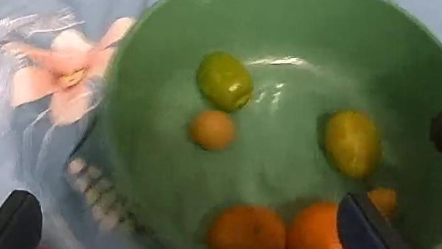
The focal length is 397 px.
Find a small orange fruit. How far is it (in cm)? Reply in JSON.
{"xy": [210, 129], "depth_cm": 24.7}
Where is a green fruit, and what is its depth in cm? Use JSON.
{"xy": [223, 81], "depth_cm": 26.1}
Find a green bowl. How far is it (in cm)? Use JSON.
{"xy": [418, 53], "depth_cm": 22.9}
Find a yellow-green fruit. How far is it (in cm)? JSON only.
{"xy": [352, 144], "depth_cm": 22.5}
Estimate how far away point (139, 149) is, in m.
0.22
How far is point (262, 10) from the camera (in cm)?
27.1
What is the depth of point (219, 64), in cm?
26.7
